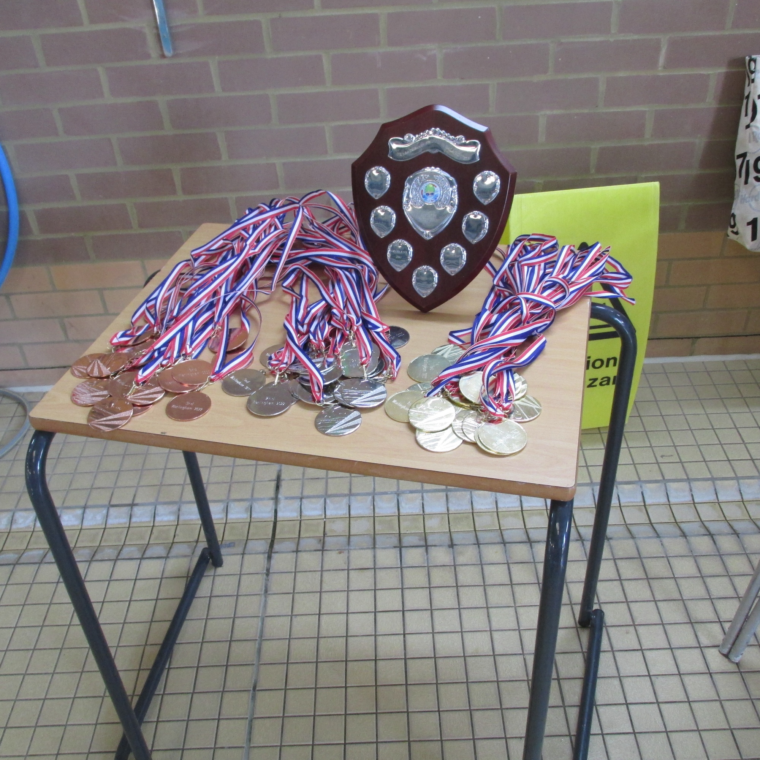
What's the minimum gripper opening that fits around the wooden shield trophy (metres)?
0.20 m

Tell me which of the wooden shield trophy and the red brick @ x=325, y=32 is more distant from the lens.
the red brick

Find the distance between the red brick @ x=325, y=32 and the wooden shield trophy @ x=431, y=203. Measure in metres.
0.72 m

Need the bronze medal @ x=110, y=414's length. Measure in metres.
0.05 m

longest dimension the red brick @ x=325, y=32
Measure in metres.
0.19 m

